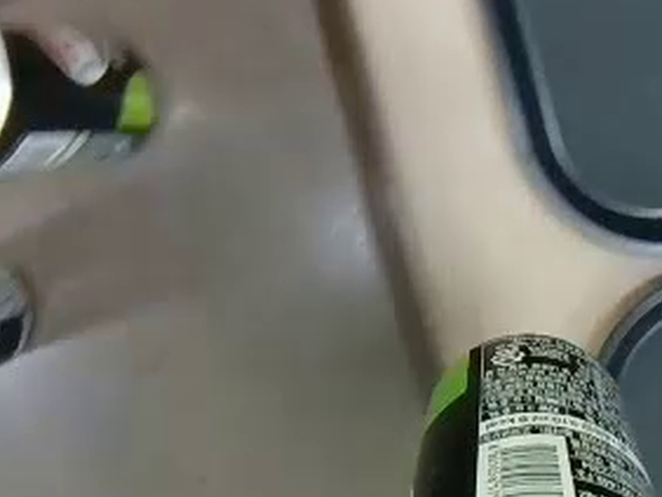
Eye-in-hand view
Estimate the distance from the camera to the spot at pixel [191, 495]. Report lengths in inches. Answer: About 15.0 inches.
distance camera the spot at pixel [184, 167]
Report lengths in inches. Answer: About 14.1 inches.
Of the spot at pixel [24, 144] and the spot at pixel [24, 420], which lies nearer to the camera? Answer: The spot at pixel [24, 144].
How far is the spot at pixel [196, 212] from me, looking through this camera? Report lengths in inches. Answer: About 14.2 inches.
